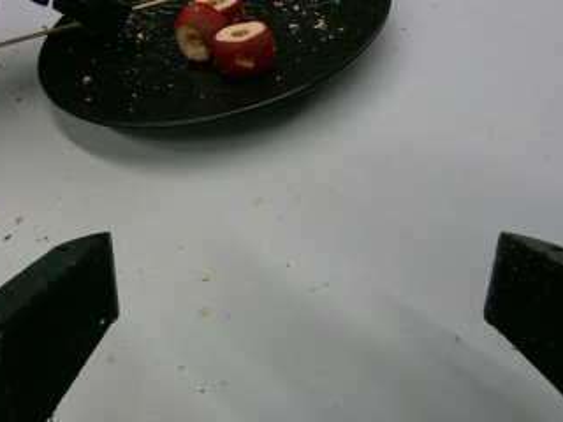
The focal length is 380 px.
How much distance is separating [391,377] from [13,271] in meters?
0.15

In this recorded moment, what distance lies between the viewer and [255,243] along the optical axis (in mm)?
150

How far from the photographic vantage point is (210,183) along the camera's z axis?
172mm

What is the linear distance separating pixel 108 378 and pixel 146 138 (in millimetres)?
120

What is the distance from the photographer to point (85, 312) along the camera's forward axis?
0.07 meters

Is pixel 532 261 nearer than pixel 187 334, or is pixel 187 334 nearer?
pixel 532 261

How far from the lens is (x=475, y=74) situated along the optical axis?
0.634 feet

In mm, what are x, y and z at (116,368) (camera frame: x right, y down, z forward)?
(-56, 53, 127)

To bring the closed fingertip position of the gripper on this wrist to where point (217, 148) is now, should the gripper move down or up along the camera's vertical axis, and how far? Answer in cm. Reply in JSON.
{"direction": "up", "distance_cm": 3.7}

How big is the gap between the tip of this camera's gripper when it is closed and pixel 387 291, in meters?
0.04

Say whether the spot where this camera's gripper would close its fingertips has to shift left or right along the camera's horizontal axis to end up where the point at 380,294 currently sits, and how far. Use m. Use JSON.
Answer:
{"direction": "right", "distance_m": 0.030}

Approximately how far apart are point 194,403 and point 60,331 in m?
0.07

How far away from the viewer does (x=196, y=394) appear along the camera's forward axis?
0.12 metres

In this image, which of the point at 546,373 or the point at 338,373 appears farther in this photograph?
the point at 338,373

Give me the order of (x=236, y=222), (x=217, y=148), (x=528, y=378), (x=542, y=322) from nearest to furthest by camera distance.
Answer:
(x=542, y=322) < (x=528, y=378) < (x=236, y=222) < (x=217, y=148)

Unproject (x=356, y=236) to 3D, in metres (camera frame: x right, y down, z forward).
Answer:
(0.028, 0.010, 0.146)

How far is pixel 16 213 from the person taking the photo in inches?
6.92

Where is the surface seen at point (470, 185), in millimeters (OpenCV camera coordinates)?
(74, -10, 154)

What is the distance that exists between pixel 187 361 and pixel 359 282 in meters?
0.06

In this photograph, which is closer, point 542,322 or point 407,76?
point 542,322

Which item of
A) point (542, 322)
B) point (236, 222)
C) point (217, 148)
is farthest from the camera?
point (217, 148)

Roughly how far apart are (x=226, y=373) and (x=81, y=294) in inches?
2.52

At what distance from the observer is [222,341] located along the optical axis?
0.420 ft

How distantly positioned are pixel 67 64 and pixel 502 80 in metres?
0.23

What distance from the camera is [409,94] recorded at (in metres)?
0.19

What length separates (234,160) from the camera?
0.18 metres

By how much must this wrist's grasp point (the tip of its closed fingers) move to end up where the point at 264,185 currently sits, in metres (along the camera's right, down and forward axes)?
(-0.011, -0.018, 0.055)
